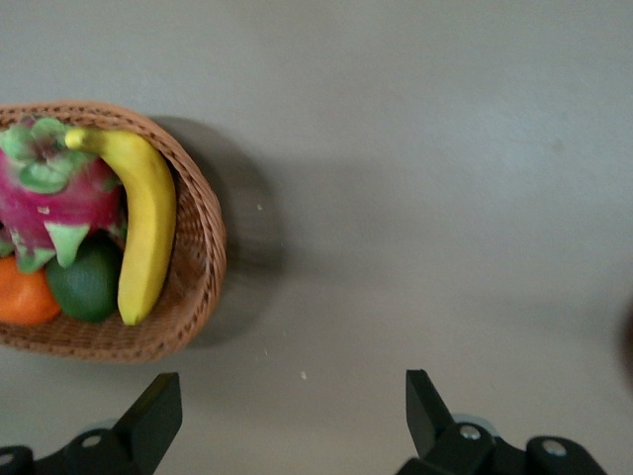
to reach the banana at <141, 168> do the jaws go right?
No

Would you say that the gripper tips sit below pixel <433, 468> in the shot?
No.

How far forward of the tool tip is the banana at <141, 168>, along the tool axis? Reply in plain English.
To be level with the banana at <141, 168>, the gripper must still advance 16.6 cm.

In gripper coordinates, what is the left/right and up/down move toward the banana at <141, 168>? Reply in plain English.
The alignment correction needed for the banana at <141, 168> in the tool frame is 13.5 cm left and 10.0 cm up.

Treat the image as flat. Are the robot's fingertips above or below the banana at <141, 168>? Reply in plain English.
In the image, the robot's fingertips are below the banana at <141, 168>.

